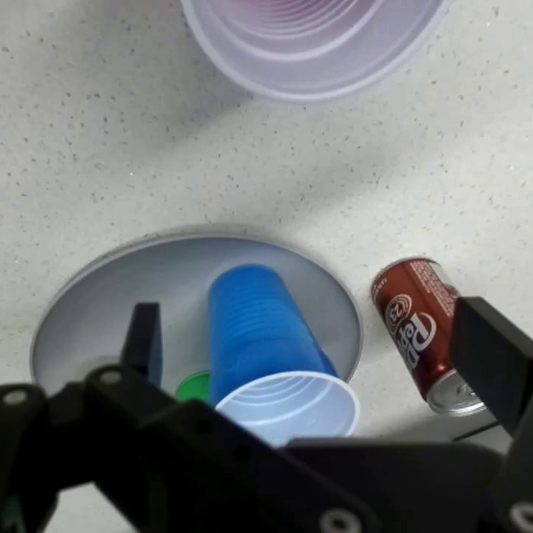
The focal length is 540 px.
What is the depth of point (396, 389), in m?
0.512
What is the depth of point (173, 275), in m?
0.390
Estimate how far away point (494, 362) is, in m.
0.137
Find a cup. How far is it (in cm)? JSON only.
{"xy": [280, 393], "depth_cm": 37.5}
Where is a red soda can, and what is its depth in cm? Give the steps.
Pixel: (415, 293)
Edges: (397, 261), (475, 412)
Apparent span = sqrt((475 - 397)**2 + (412 - 261)**2) = 170 px
Real span ~ 11.6 cm
Distance from the camera = focal length * real span / apparent span = 540 * 11.6 / 170 = 36.8 cm
